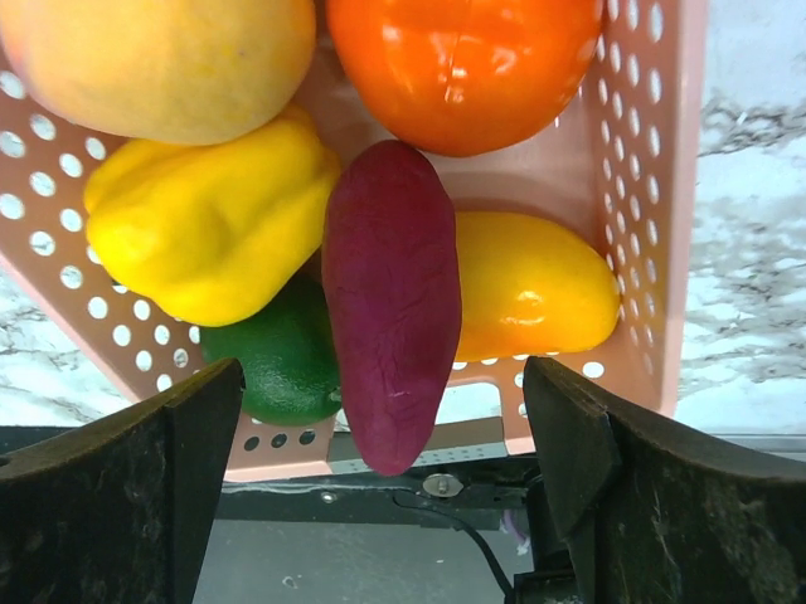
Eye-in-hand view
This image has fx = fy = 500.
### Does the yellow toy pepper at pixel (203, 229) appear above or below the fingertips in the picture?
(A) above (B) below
(A)

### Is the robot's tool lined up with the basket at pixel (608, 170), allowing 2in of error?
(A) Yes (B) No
(B)

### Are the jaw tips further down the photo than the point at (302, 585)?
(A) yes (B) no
(B)

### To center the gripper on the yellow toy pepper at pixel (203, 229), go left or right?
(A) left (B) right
(A)

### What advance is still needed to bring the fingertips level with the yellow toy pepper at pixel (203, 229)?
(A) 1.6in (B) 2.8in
(A)

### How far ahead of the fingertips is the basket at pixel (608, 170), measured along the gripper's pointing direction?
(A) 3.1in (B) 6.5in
(A)

